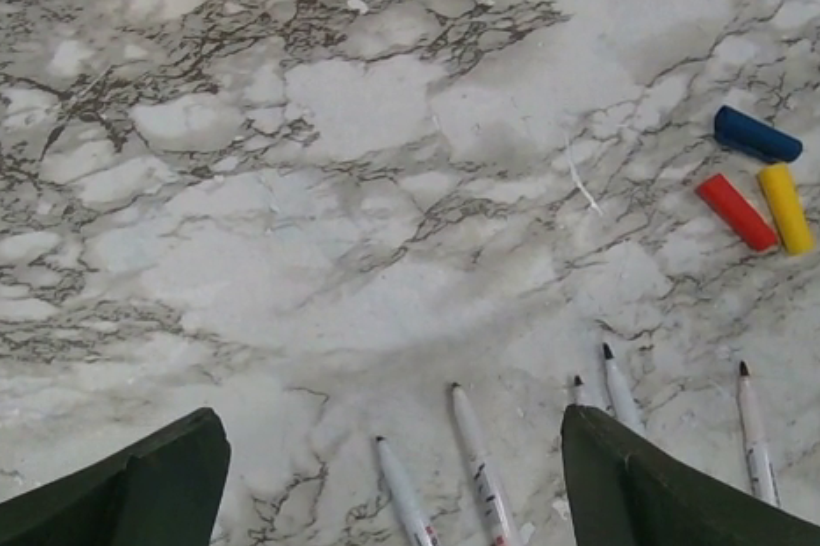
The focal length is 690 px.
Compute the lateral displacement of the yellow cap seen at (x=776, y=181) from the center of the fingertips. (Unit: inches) 6.5 inches to the right to line up with the yellow cap seen at (x=776, y=181).
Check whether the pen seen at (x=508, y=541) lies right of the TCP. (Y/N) Y
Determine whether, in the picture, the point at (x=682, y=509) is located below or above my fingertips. In the picture, the point at (x=682, y=509) is below the fingertips.
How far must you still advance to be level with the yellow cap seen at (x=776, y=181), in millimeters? Roughly 165 millimeters.
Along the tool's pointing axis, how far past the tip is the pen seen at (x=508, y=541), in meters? About 0.030 meters along the axis.
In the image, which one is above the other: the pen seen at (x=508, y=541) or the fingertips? In the image, the fingertips are above the pen seen at (x=508, y=541).
